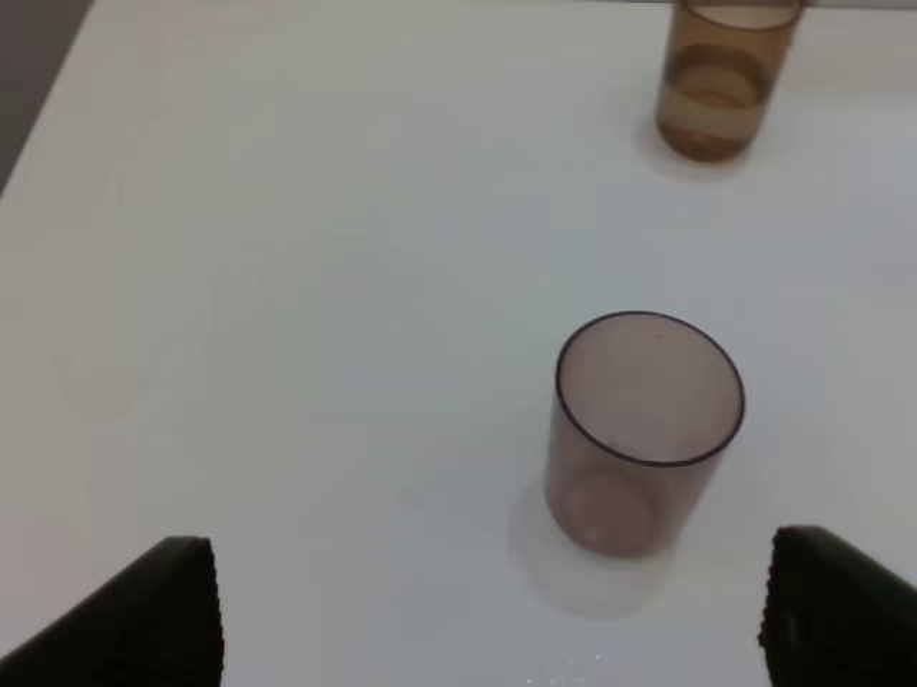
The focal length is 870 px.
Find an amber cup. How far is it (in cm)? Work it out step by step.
Location: (727, 43)
Edge pixels: (663, 66), (774, 84)
Size in pixels = √((774 - 663)² + (84 - 66)²) = 112 px
True size ≈ 6.0 cm
Distance = focal length × true size / size in pixels = 870 × 6.0 / 112 = 46.6 cm
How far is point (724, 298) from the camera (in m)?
0.448
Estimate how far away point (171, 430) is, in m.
0.391
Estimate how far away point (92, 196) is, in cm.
48.7
